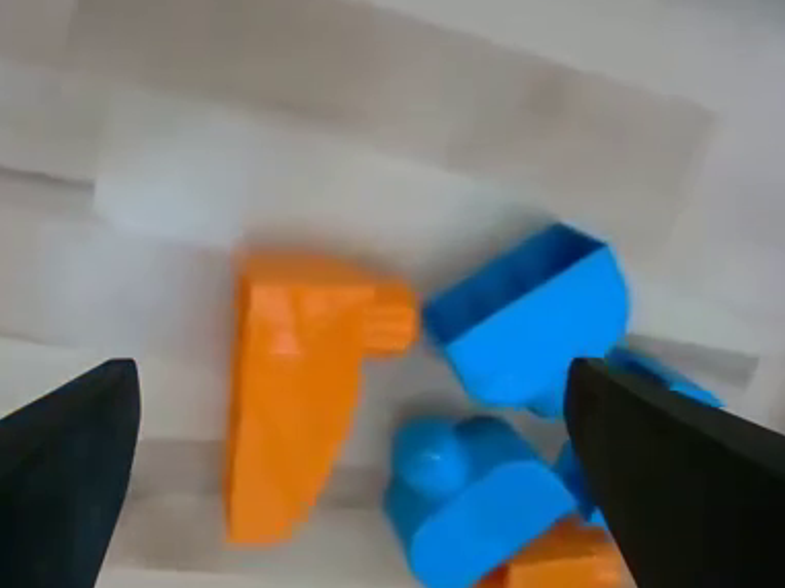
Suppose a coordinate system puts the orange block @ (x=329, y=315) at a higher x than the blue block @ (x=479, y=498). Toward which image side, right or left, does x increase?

Left

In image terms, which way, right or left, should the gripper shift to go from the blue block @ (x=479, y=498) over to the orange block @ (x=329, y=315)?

Left

